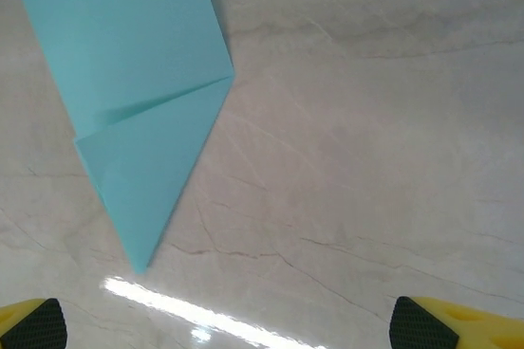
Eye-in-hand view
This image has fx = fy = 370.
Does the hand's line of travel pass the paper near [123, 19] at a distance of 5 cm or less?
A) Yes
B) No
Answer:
B)
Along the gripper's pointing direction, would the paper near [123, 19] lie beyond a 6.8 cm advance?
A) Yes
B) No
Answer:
A)
